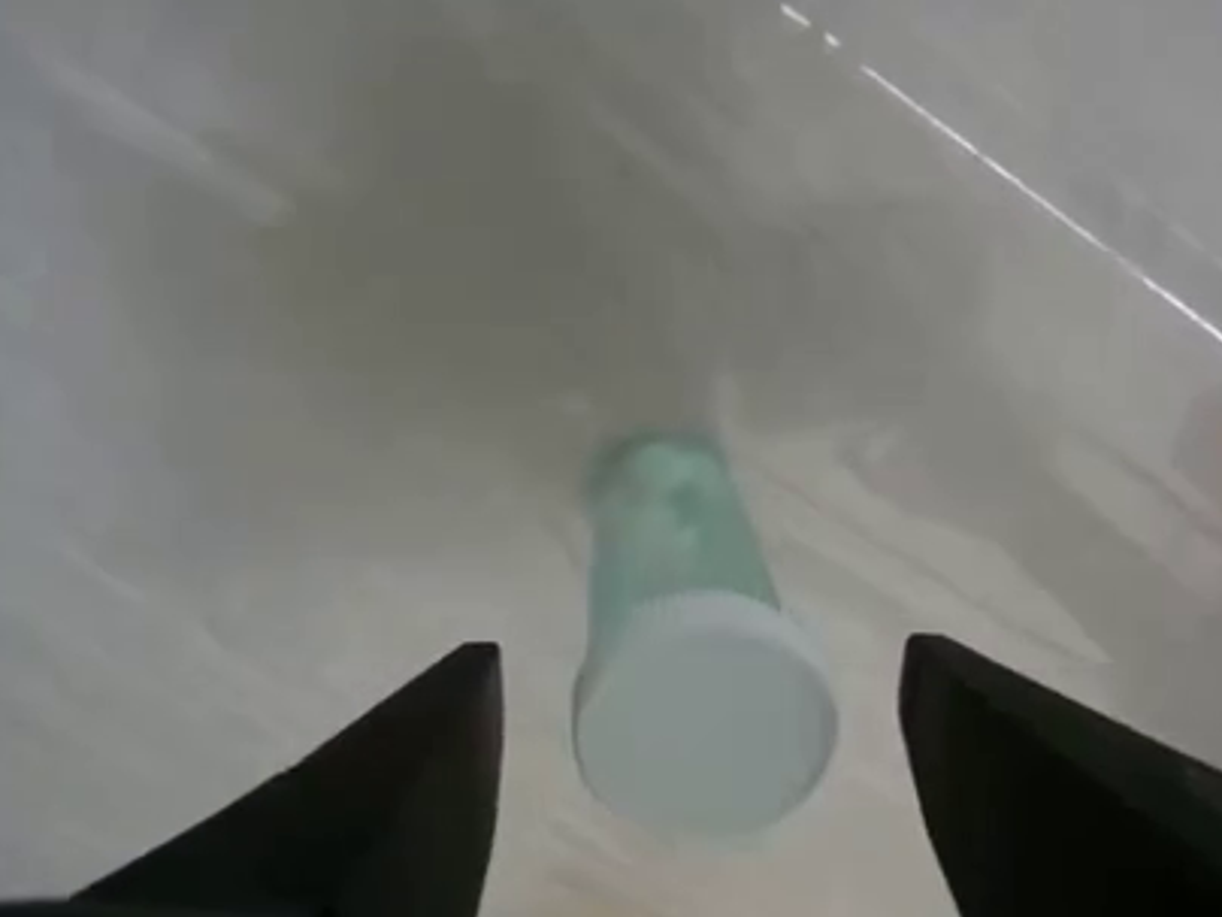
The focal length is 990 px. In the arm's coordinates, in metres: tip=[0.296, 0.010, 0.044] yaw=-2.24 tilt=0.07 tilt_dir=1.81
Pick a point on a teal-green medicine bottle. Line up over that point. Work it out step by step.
Teal-green medicine bottle: pixel (691, 658)
Spot straight below the gripper: (725, 693)
Error right in the picture ≈ -0.004 m
Error up in the picture ≈ 0.013 m
Picture right, in the arm's axes = (cos(yaw), sin(yaw)) = (cos(-2.24), sin(-2.24)) = (-0.620, -0.784)
Picture up, in the arm's axes = (-sin(yaw), cos(yaw)) = (0.784, -0.620)
Move = error right * picture right + error up * picture up = -0.004 * (-0.620, -0.784) + 0.013 * (0.784, -0.620) = (0.013, -0.005) m
Target = tip + move = (0.296, 0.010) + (0.013, -0.005) = (0.309, 0.005) m
Distance to move = sqrt(0.013^2 + (-0.005)^2) = 0.014 m
Lined up already (within 0.02 m)? 0.014 < 0.02, so yes
